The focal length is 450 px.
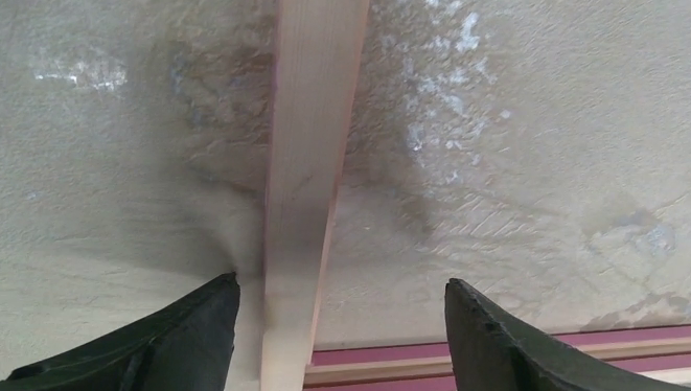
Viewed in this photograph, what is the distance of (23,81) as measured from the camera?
0.104 meters

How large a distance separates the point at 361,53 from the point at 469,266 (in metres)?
0.096

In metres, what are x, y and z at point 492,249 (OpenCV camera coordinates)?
(0.055, 0.020, 0.163)

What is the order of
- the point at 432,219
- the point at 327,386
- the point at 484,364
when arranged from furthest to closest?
the point at 327,386
the point at 432,219
the point at 484,364

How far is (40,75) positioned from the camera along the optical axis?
104 millimetres

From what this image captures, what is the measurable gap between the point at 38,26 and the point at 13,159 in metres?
0.036

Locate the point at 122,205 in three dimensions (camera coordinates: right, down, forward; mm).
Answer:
(-62, 3, 128)

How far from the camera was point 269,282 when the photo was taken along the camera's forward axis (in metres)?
0.129

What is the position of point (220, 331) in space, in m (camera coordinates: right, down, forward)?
(-0.034, 0.038, 0.124)

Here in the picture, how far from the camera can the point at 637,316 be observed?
21.1 cm

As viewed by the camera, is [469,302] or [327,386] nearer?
[469,302]

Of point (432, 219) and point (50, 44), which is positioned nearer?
point (50, 44)

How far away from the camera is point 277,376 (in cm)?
15.7

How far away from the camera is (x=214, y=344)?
0.119 m

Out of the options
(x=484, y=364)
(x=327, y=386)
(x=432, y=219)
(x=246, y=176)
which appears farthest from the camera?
(x=327, y=386)

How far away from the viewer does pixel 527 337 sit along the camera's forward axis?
0.298ft

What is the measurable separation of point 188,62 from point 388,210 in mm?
72

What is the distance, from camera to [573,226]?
16.3 cm

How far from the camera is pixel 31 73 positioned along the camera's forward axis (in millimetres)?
104

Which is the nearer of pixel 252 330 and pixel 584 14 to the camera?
pixel 584 14

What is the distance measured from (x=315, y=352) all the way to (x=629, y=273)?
14.0 cm

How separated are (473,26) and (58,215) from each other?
12.2cm

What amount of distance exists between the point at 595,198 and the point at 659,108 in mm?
36
